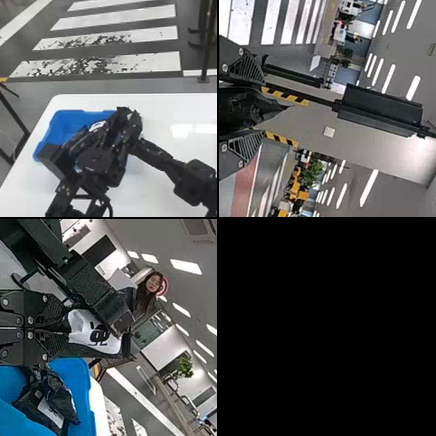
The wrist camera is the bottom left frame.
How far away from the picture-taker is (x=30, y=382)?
443 millimetres

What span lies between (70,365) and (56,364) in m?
0.041

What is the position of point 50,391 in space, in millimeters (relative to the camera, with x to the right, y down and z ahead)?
(-112, 125, 398)

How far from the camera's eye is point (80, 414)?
45.3cm

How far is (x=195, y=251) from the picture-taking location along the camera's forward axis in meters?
3.443

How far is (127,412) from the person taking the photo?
3173 mm

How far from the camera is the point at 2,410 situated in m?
0.288

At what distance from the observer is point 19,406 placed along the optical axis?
0.356 m

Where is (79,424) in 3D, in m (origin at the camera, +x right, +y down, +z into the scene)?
(-0.060, 0.210, 0.431)

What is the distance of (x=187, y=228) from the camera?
10.584ft

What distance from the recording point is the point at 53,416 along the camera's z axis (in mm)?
397

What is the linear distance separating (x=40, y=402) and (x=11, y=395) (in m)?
0.061

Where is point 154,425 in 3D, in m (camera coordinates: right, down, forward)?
(0.928, 1.991, 3.889)

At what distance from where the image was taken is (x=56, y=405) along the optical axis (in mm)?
395

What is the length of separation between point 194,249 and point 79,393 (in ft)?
12.211
